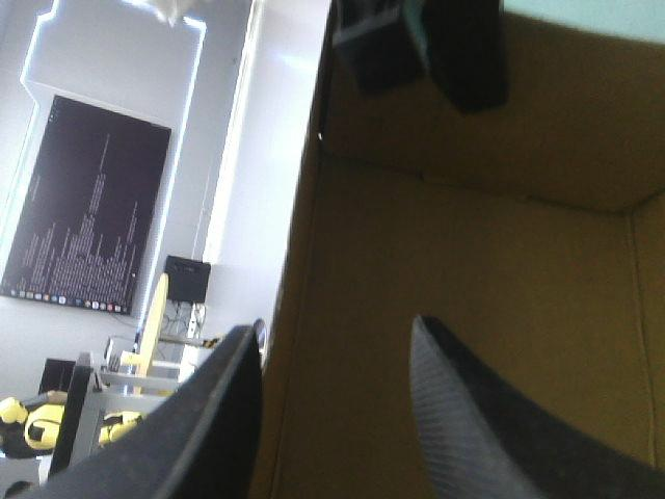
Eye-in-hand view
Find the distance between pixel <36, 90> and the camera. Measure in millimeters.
Around 5158 mm
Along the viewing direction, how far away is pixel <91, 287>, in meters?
Around 5.133 m
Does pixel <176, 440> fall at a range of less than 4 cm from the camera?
No
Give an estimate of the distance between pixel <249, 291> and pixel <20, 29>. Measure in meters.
Around 3.656 m
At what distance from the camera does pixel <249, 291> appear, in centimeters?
Around 407.4 cm
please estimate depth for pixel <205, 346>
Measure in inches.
Around 132.3 in
